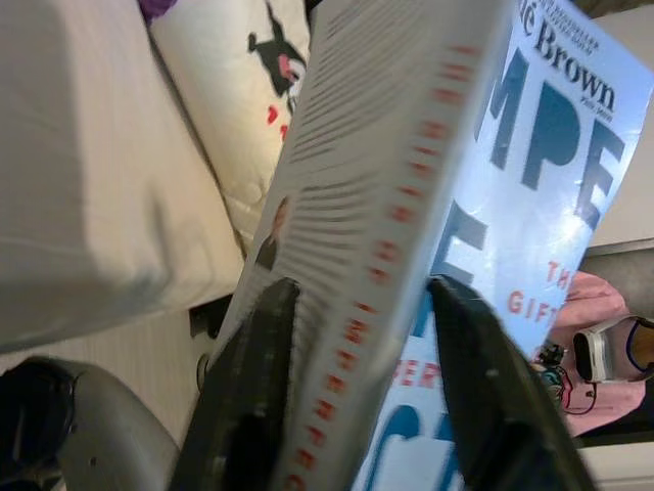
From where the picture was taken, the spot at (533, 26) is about 0.124 meters away.
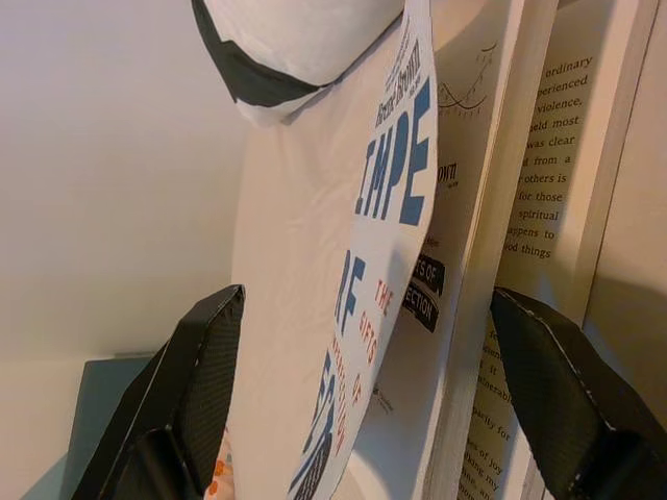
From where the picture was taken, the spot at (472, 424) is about 0.114 meters away.
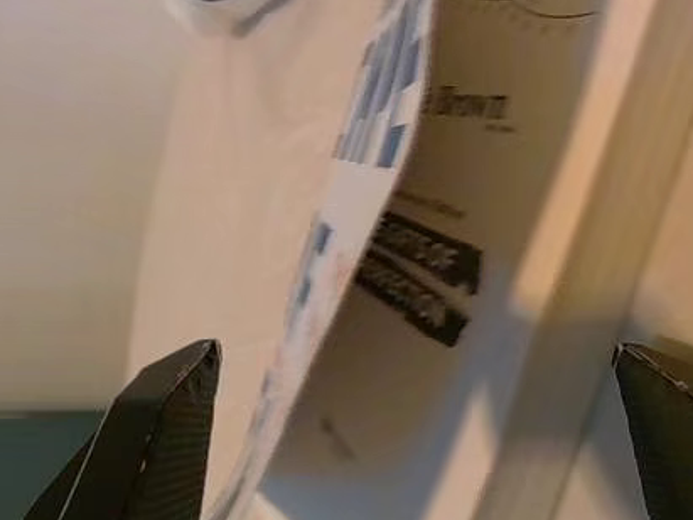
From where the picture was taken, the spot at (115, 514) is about 0.070 meters away.
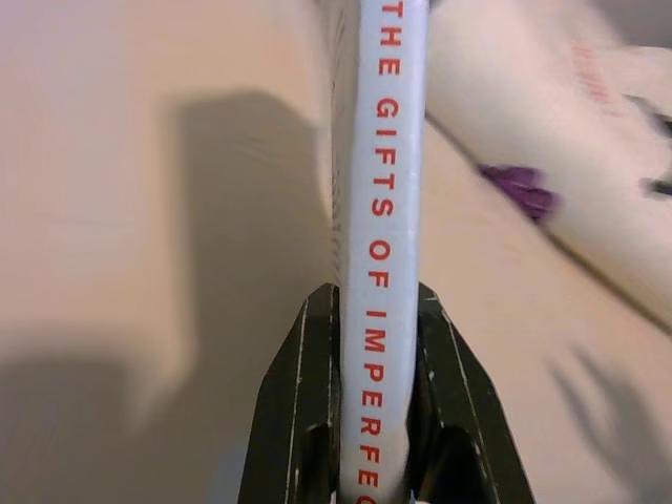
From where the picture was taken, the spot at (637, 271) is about 0.397 meters away.
